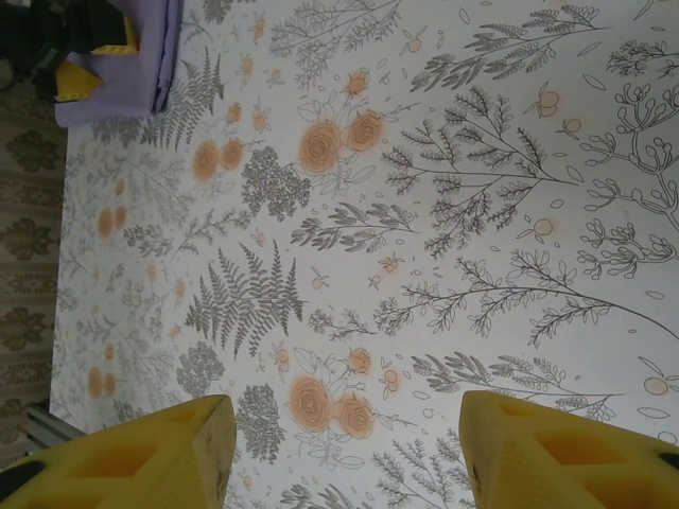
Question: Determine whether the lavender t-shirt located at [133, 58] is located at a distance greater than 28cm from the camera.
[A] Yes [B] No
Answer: [A]

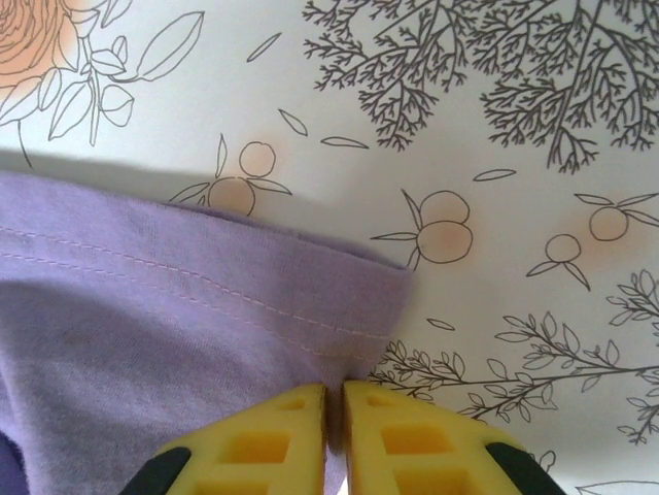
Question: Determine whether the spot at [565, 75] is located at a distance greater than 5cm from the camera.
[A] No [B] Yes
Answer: [B]

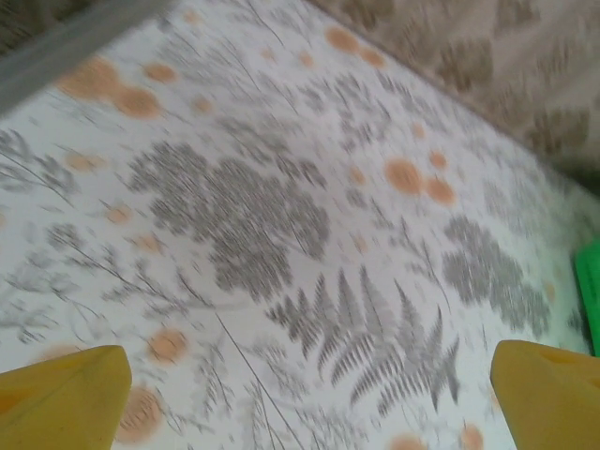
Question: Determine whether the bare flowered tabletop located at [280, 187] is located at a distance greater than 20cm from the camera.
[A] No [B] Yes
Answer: [B]

